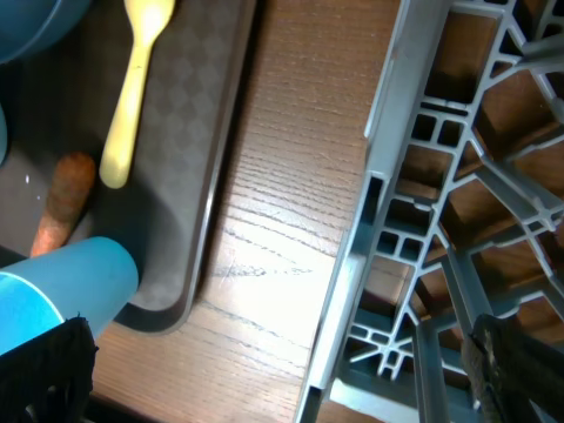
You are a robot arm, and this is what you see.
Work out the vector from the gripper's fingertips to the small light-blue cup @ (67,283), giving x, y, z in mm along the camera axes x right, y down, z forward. (-127, 11, 139)
